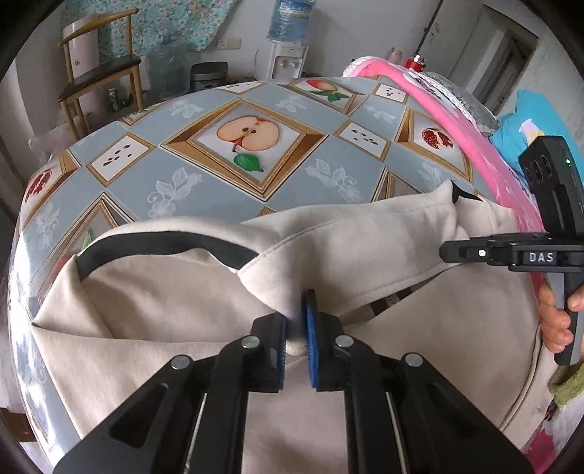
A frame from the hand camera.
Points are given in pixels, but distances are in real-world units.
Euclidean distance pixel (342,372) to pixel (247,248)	2.8 inches
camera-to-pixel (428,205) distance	6.3 inches
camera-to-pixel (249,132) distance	8.4 inches
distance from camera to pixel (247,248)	4.3 inches
